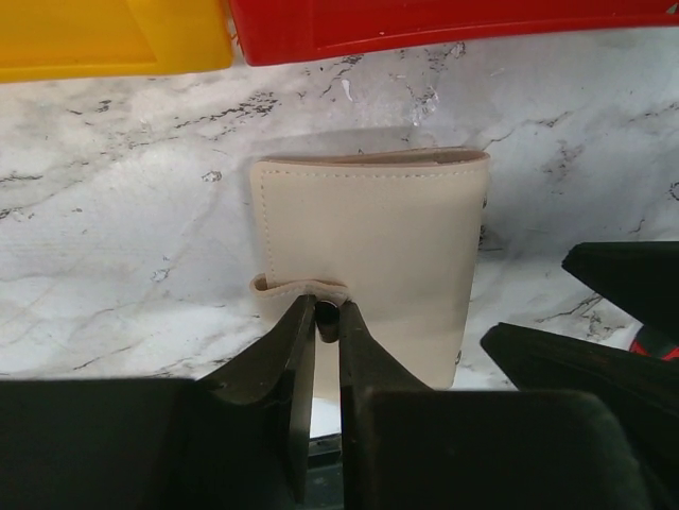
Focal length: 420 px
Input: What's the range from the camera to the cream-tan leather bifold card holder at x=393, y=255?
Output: 0.145 m
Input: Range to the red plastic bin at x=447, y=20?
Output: 0.088 m
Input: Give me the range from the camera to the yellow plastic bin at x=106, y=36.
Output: 0.080 m
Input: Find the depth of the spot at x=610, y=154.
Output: 0.157 m
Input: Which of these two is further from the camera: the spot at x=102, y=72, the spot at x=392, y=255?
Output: the spot at x=392, y=255
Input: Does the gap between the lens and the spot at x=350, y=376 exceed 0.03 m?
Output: yes
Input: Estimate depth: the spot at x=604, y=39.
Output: 0.133 m
